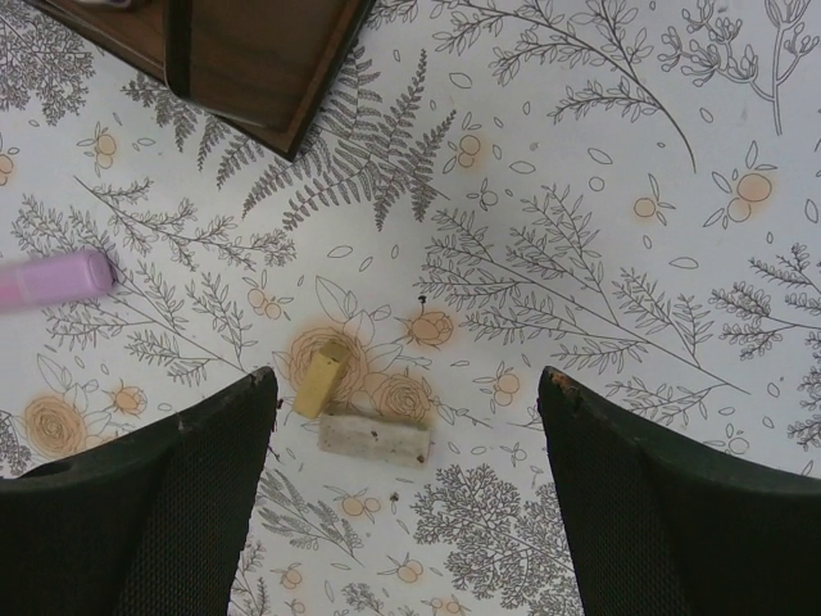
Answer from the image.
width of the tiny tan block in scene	1.7 cm.
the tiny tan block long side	3.8 cm.
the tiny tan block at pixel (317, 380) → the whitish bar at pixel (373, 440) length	4.1 cm.
